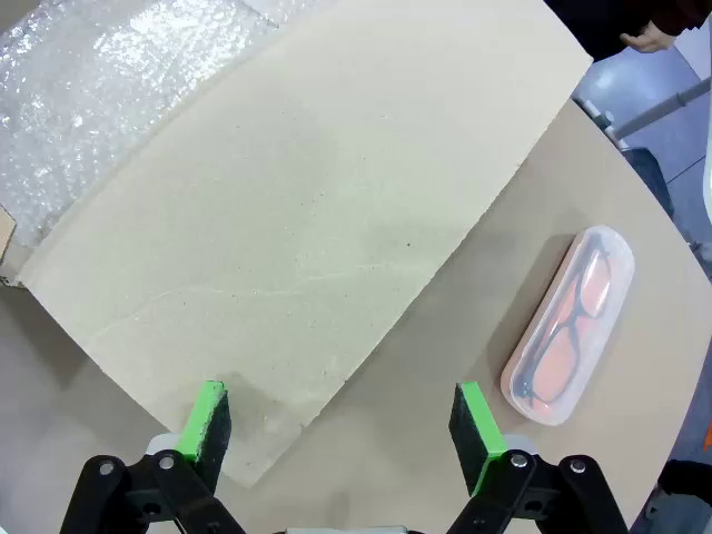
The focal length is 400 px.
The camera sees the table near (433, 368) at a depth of 250 millimeters.
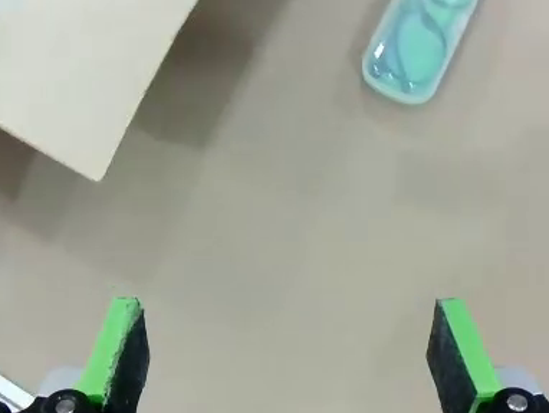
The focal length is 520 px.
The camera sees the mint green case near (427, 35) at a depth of 370 millimeters.
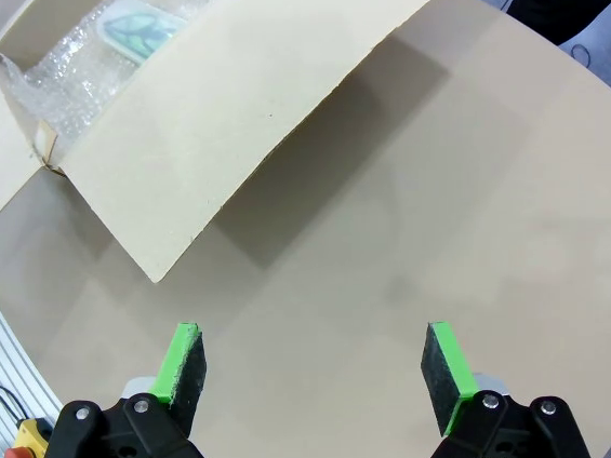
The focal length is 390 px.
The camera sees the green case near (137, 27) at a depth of 380 millimeters.
